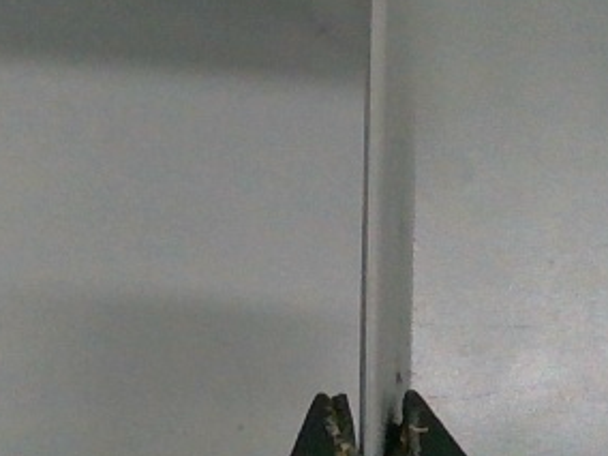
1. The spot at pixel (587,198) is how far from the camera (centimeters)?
12.1 cm
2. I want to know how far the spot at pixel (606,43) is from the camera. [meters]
0.125 m
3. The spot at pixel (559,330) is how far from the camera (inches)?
4.6 in
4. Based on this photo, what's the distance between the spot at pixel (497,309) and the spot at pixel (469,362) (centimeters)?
0.8 cm
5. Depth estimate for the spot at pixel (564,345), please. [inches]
4.6 in
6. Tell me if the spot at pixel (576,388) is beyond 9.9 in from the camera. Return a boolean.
false
